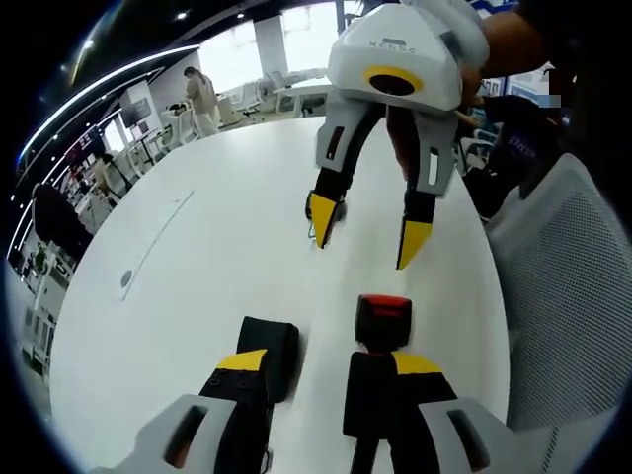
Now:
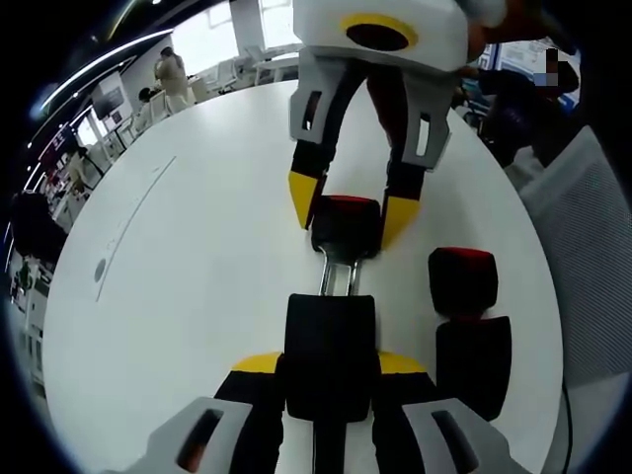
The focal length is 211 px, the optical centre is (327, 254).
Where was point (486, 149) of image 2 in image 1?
[468, 192]
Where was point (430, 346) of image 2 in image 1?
[344, 369]
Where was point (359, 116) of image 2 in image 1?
hidden
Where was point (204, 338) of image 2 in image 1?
[198, 338]
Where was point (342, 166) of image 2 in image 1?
hidden
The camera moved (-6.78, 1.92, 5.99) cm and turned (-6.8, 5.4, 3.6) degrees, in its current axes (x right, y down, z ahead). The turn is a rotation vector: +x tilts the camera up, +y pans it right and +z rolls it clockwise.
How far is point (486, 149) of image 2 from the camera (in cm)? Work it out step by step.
Match in image 1: (468, 192)
Lens distortion: too large to triangulate
Depth by eye: about 25.7 cm
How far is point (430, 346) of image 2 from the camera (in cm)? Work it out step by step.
Match in image 1: (344, 369)
Lens distortion: too large to triangulate
Depth by eye: about 12.6 cm
